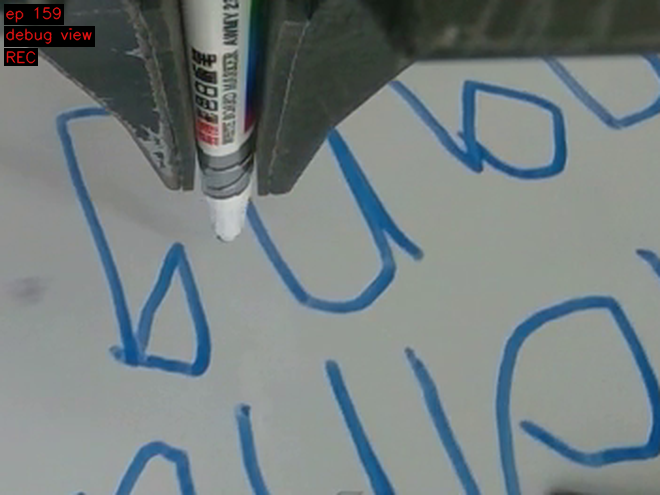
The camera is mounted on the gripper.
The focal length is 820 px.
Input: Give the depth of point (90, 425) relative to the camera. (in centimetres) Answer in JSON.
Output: {"value_cm": 19.1}
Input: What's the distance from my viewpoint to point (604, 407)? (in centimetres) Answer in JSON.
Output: {"value_cm": 20.1}
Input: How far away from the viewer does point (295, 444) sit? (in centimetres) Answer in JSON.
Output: {"value_cm": 19.2}
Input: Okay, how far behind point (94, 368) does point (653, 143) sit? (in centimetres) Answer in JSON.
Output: {"value_cm": 4.0}
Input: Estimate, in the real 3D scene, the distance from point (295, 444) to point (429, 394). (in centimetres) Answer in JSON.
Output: {"value_cm": 3.5}
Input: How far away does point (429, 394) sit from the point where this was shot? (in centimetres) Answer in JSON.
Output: {"value_cm": 20.0}
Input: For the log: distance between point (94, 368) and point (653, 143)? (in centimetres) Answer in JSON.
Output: {"value_cm": 16.1}
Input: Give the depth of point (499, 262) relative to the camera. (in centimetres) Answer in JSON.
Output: {"value_cm": 21.8}
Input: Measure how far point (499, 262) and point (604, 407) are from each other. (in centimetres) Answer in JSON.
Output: {"value_cm": 4.3}
